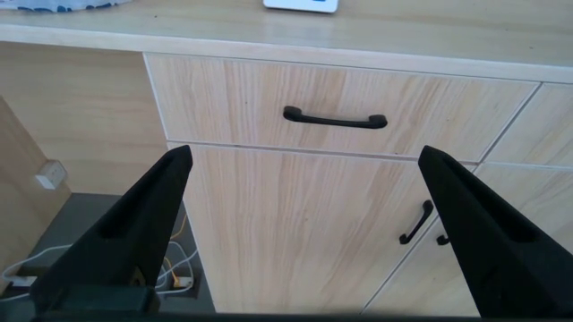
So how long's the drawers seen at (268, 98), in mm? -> 448 mm
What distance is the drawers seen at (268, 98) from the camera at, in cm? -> 36.1 cm
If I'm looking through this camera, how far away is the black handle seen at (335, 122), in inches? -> 14.6 in
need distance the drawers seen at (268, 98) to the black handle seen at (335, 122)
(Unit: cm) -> 8.9 cm
